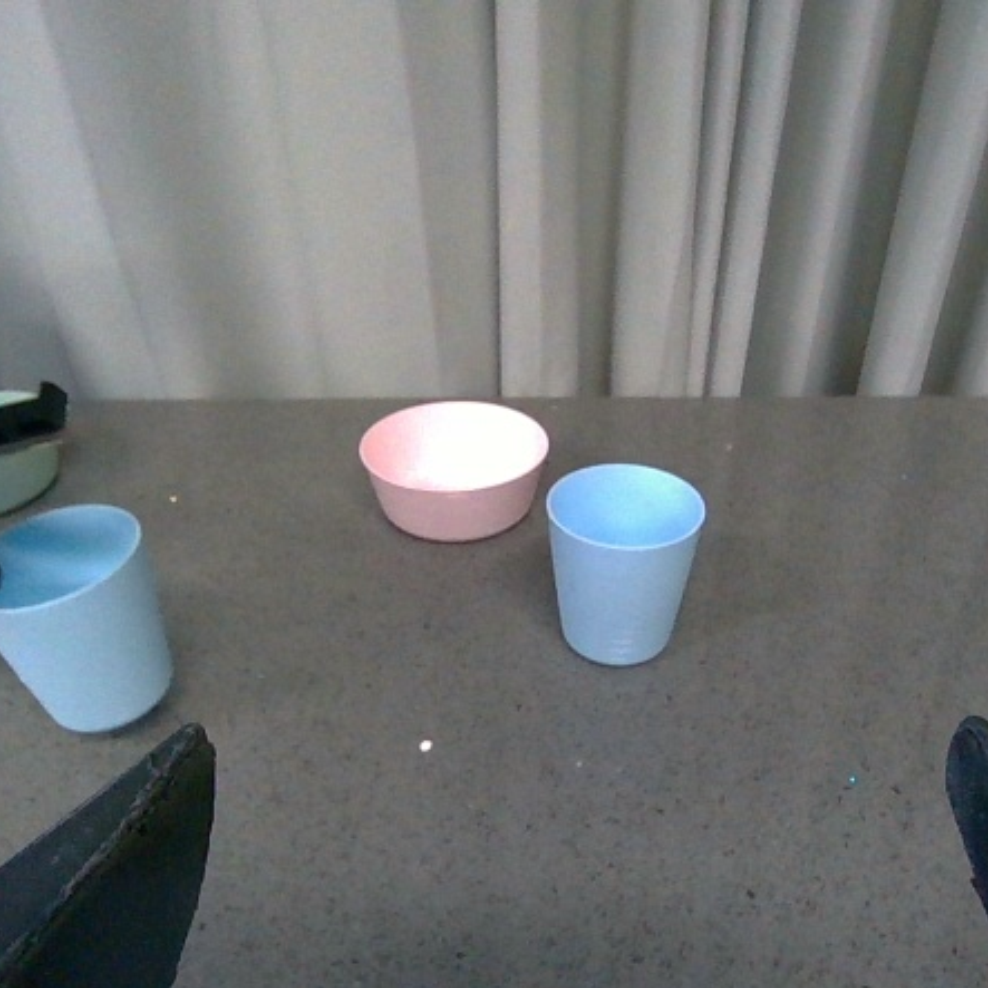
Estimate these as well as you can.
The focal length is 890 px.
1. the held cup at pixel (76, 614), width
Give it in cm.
about 7.3 cm
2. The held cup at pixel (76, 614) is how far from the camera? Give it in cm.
about 35.7 cm
